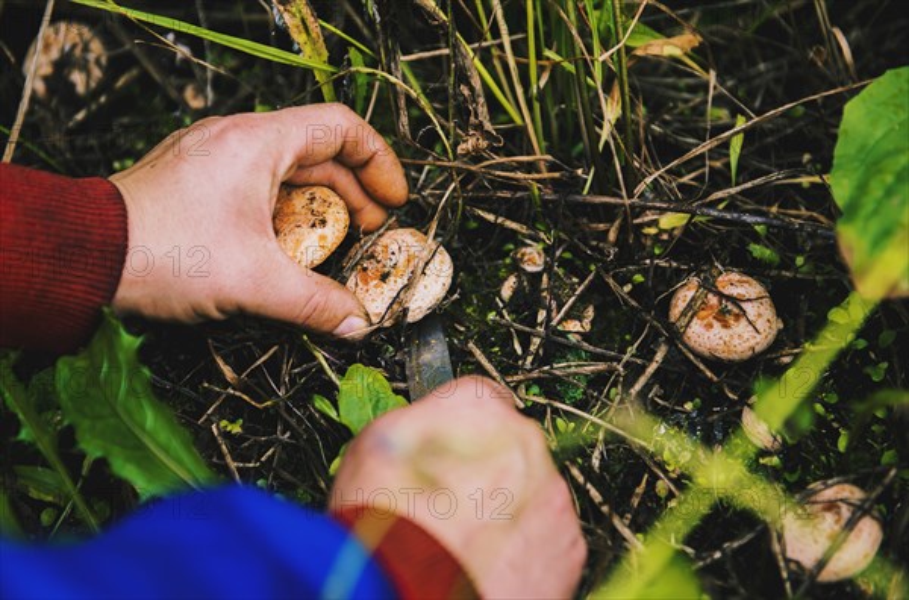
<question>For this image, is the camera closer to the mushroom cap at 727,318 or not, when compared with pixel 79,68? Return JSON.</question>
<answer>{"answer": true}</answer>
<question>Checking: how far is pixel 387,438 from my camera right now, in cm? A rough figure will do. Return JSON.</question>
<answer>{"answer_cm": 50}</answer>
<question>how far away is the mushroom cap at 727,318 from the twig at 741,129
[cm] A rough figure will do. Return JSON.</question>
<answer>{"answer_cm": 10}</answer>
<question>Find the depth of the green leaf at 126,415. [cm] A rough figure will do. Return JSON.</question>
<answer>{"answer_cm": 52}</answer>
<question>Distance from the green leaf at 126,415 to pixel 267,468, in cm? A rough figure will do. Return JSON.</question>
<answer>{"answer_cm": 8}</answer>
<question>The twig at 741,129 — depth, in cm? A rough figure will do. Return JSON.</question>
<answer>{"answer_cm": 57}</answer>
